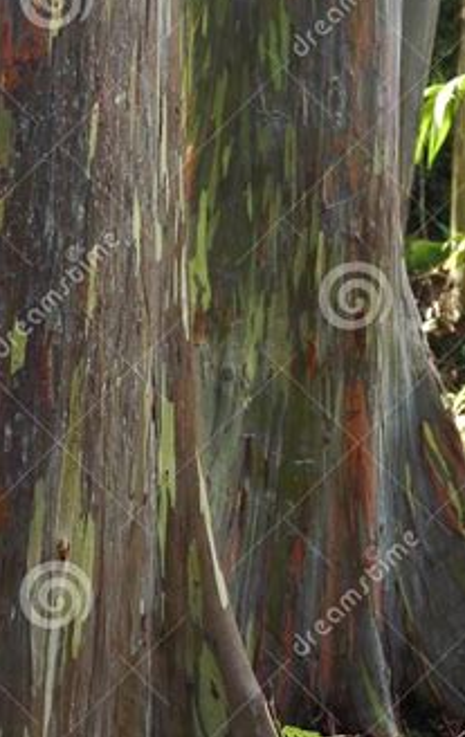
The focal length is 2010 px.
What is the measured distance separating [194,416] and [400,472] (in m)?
2.50

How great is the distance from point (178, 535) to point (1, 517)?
0.46 meters

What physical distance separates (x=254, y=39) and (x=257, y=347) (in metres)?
0.80

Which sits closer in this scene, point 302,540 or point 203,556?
point 203,556

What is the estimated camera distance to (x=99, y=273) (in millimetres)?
2907

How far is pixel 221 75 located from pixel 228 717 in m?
2.46

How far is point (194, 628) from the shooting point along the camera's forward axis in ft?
10.5

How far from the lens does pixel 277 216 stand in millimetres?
5353

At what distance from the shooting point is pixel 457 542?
5745mm

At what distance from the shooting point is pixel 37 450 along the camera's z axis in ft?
9.29

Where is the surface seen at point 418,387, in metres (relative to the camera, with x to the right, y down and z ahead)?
(0.53, 0.06, 5.75)

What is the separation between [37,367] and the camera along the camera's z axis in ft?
9.27

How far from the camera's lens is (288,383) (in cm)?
541

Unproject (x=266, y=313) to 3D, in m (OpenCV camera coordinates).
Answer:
(0.09, -0.15, 5.37)

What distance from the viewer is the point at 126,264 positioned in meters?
2.98

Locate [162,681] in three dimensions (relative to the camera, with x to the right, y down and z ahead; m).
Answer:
(-0.11, 0.50, 3.18)

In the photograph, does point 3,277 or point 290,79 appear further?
point 290,79

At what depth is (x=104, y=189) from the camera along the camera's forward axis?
2909 millimetres

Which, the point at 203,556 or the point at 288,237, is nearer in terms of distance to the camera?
the point at 203,556

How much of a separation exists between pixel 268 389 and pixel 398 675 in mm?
907

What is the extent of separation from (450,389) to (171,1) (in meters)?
8.51
